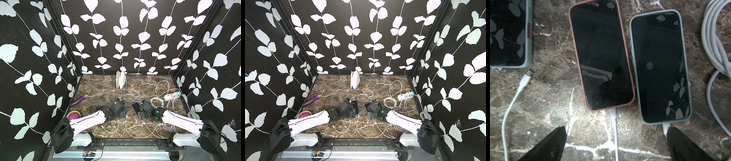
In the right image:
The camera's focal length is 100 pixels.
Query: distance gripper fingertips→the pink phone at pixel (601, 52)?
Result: 0.097 m.
